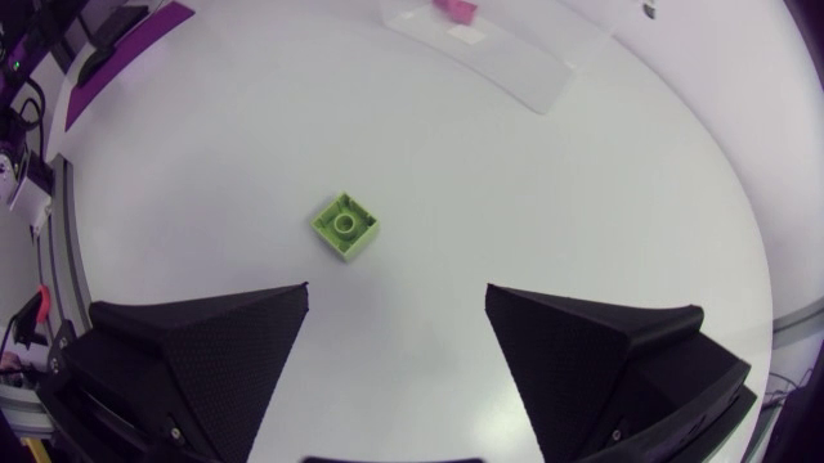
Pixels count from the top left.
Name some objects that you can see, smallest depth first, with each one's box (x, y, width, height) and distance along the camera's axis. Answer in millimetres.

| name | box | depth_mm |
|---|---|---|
| green toy brick | [312, 193, 67, 68] | 191 |
| clear plastic container | [381, 0, 258, 113] | 313 |

